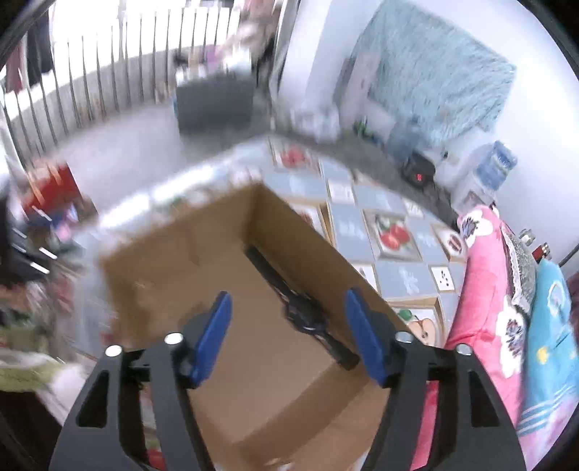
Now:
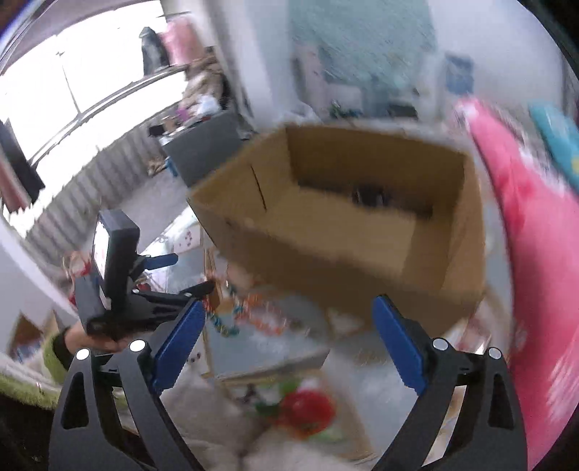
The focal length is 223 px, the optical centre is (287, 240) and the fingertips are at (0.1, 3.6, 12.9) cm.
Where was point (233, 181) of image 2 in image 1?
[159, 245]
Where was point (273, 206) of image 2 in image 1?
[205, 263]
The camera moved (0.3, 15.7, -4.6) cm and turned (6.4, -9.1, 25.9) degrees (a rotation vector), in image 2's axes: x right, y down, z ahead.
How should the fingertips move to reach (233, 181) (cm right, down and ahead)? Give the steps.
In image 1: (159, 245)
Lens distortion: large, but it mostly cancels out here
Corrected for the turn = (159, 245) rotated by (-6.4, 9.1, -25.9) degrees = (219, 313)
Shift in y = 313 − 181 = 132 px
Pixels from centre = 313 − 240 = 73 px
Depth = (focal length × move down − pixels from centre × move ahead) ÷ shift = (223 × 15.7 − 73 × (-4.6)) ÷ 132 = (3501.1 − (-335.8)) ÷ 132 = 3836.9 ÷ 132 = 29.1 cm
Right of the camera ≈ -7.4 cm
Down from the camera ≈ -8.0 cm
From the fingertips = (right, down, depth) − fingertips = (-7.4, -8.0, 29.1) − (0.1, 3.6, 12.9) = (-7.5, -11.6, 16.2) cm
Is that point where the fingertips would close? no
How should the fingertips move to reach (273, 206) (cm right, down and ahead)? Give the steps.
In image 1: (205, 263)
Lens distortion: small
Corrected for the turn = (205, 263) rotated by (-6.4, 9.1, -25.9) degrees = (264, 312)
Shift in y = 312 − 206 = 106 px
Pixels from centre = 312 − 240 = 72 px
Depth = (focal length × move down − pixels from centre × move ahead) ÷ shift = (223 × 15.7 − 72 × (-4.6)) ÷ 106 = (3501.1 − (-331.2)) ÷ 106 = 3832.3 ÷ 106 = 36.2 cm
Right of the camera = (x − centre x) × depth ÷ focal length = (273 − 287) × 36.2 ÷ 223 = -2.3 cm
Down from the camera = (y − centre y) × depth ÷ focal length = (206 − 240) × 36.2 ÷ 223 = -5.5 cm
From the fingertips = (right, down, depth) − fingertips = (-2.3, -5.5, 36.2) − (0.1, 3.6, 12.9) = (-2.4, -9.1, 23.3) cm
Is that point where the fingertips would close? no
